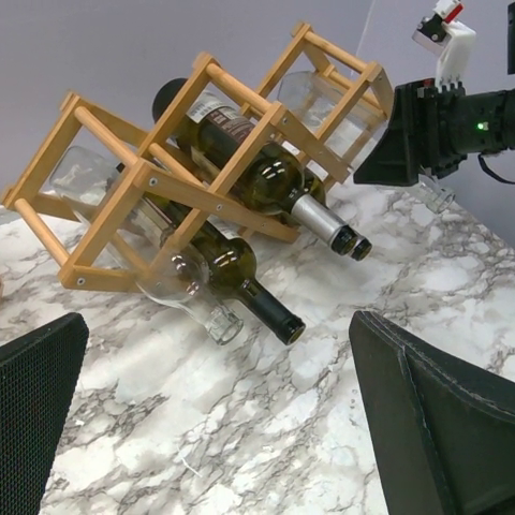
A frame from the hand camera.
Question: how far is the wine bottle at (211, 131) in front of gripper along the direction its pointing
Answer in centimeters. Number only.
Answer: 35.4

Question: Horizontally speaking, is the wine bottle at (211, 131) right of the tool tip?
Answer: No

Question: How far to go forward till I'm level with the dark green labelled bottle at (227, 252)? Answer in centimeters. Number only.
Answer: 24.1

